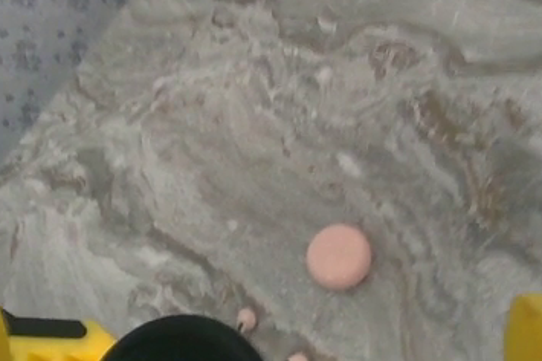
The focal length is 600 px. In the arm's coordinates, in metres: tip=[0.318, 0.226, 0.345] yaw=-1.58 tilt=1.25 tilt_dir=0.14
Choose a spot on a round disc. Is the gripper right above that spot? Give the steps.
Round disc: at (339, 256)
Spot straight below the gripper: below the picture
Offset right in the picture ≈ -0.071 m
Offset up in the picture ≈ 0.186 m
Picture right, in the arm's axes = (cos(yaw), sin(yaw)) = (cos(-1.58), sin(-1.58)) = (-0.009, -1.000)
Picture up, in the arm's axes = (-sin(yaw), cos(yaw)) = (1.000, -0.009)
Move = offset right × picture right + offset up × picture up = -0.071 × (-0.009, -1.000) + 0.186 × (1.000, -0.009) = (0.187, 0.069) m
New position = tip + move = (0.318, 0.226) + (0.187, 0.069) = (0.505, 0.295) m
Length of the move = √(0.187² + 0.069²) = 0.199 m
Lined up (within 0.02 m)? 0.199 ≥ 0.02, so no
